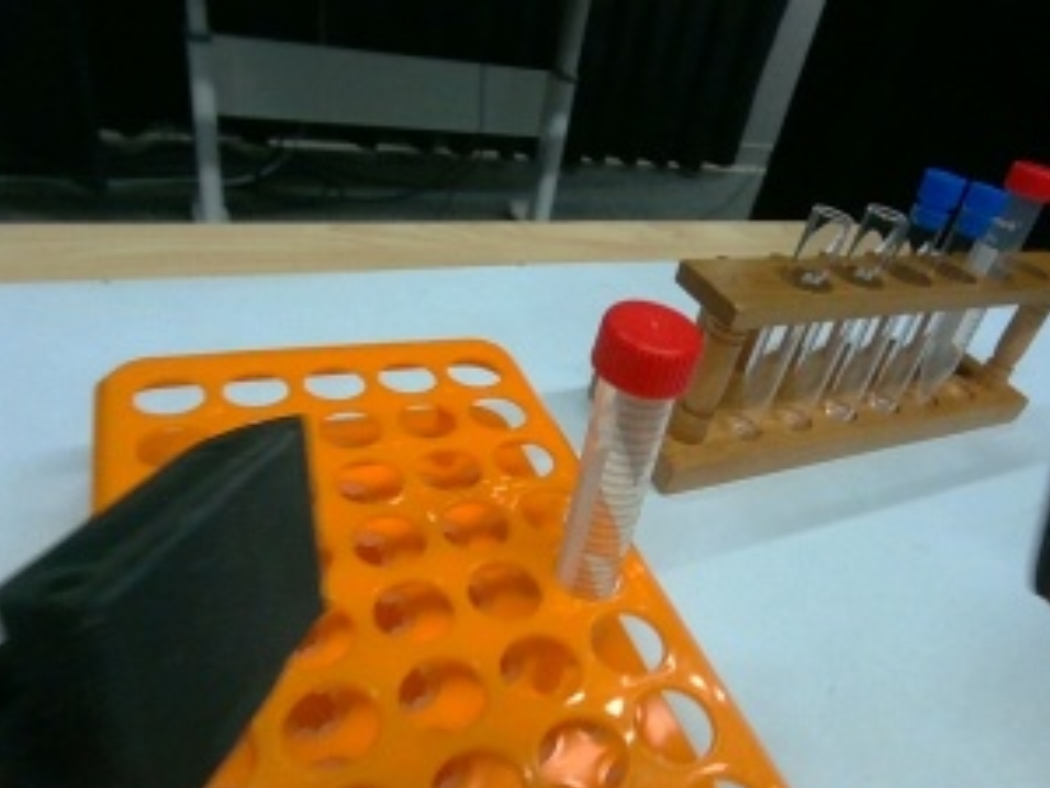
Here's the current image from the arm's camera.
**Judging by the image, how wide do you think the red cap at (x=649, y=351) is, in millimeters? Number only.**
20

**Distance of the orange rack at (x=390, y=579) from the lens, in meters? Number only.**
0.179

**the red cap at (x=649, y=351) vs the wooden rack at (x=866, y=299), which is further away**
wooden rack

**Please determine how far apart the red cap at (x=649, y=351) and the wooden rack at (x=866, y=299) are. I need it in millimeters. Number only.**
168

